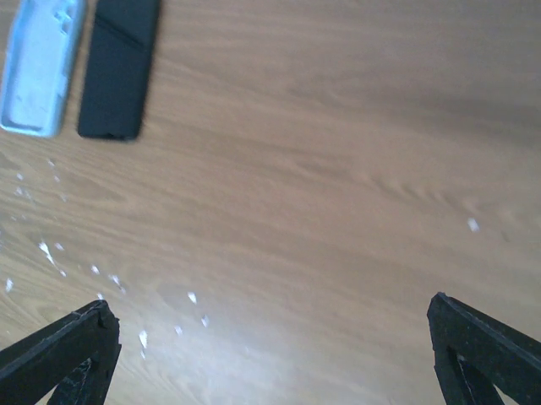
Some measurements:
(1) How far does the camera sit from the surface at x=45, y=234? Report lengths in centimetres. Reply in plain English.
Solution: Seen from the camera, the surface at x=45, y=234 lies at a depth of 33.0 cm.
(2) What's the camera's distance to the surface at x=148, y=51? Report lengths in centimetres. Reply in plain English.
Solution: The range from the camera to the surface at x=148, y=51 is 30.6 cm.
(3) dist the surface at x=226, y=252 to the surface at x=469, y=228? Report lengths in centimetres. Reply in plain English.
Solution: The surface at x=226, y=252 and the surface at x=469, y=228 are 18.4 cm apart.
